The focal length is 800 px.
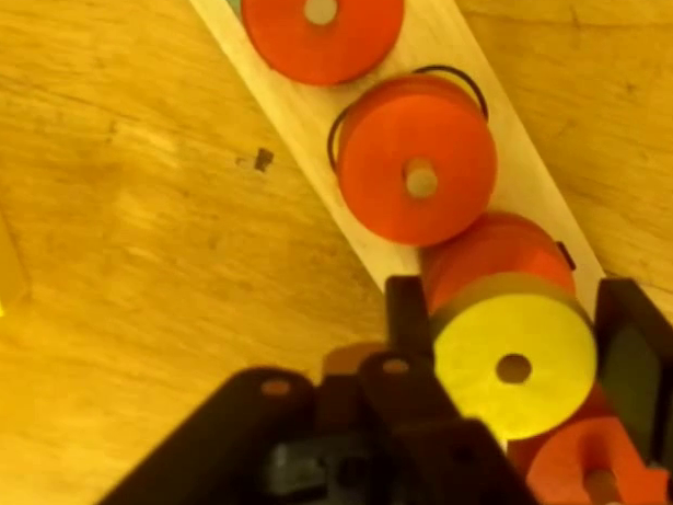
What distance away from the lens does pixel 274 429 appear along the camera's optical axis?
111 mm

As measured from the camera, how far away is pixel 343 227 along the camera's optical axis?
0.214 meters

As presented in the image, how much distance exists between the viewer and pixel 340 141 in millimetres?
188

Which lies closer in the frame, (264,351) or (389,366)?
(389,366)

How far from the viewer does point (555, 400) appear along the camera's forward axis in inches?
6.42

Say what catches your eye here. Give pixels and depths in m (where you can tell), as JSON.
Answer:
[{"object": "long wooden platform", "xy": [426, 12], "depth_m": 0.189}, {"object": "bright yellow ring", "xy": [470, 368]}]

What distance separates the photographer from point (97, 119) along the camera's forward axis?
212mm

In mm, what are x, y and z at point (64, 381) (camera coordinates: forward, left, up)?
(241, 80, -38)

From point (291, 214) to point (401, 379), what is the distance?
10.3cm

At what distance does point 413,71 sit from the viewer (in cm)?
19.4

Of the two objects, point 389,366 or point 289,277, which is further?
point 289,277

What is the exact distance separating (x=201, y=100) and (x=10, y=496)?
5.55 inches

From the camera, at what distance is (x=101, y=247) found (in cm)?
22.5

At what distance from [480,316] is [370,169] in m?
0.045

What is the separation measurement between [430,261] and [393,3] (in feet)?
0.211

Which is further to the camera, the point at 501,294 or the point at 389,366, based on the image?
the point at 501,294

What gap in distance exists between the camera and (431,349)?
0.440 ft

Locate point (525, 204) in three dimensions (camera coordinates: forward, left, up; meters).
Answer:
(0.208, -0.050, 0.013)
